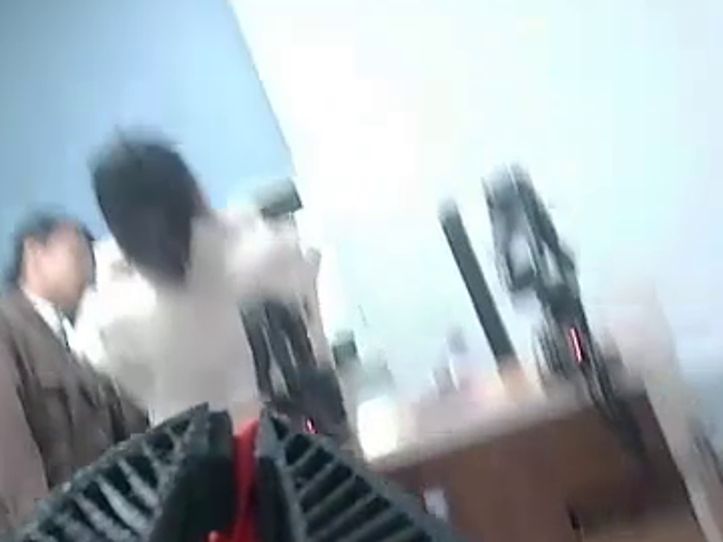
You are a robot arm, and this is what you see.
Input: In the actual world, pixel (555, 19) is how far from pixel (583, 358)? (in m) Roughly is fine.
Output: Approx. 1.01 m
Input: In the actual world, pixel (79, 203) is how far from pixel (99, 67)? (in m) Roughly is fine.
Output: Approx. 0.37 m
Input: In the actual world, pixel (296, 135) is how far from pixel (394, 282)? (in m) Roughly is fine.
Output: Approx. 0.43 m
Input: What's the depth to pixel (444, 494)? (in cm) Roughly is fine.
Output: Approx. 134 cm
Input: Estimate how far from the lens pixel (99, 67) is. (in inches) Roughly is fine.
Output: Approx. 95 in
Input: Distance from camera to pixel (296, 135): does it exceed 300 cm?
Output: No
